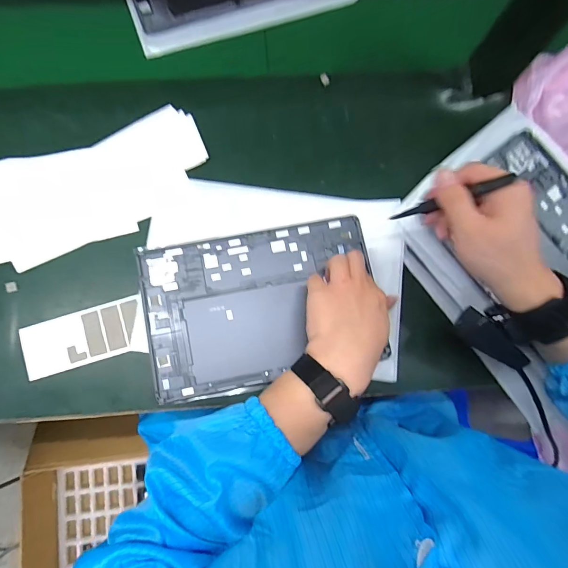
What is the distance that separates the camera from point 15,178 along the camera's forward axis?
415 millimetres

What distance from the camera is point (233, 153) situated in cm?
44.8

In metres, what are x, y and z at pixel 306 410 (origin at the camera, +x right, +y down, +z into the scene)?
(0.018, 0.103, 0.296)

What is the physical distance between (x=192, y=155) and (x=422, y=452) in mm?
385

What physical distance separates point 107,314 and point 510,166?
0.490 m

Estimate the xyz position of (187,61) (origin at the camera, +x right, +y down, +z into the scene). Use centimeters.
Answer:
(-12.8, -28.8, 49.0)

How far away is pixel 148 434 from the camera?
20.86 inches

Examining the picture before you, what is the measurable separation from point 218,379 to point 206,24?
1.467 feet

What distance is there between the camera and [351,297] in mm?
343

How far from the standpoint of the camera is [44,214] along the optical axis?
411mm

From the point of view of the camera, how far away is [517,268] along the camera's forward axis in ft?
1.018

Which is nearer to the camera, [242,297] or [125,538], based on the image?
[125,538]

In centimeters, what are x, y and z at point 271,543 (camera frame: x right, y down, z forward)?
(-0.8, 16.6, 22.9)

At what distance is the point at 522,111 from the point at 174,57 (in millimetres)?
436

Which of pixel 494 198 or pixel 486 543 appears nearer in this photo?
pixel 486 543

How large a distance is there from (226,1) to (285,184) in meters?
0.271

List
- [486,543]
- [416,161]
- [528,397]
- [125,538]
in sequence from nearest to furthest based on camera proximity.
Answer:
1. [486,543]
2. [125,538]
3. [528,397]
4. [416,161]

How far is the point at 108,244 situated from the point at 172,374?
16.7cm

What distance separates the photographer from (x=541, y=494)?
0.236 meters

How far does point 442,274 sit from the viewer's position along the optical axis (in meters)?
0.423

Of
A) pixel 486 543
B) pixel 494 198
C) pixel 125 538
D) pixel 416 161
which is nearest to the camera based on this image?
pixel 486 543

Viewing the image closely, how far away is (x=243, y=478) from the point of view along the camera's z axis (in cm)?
28.1
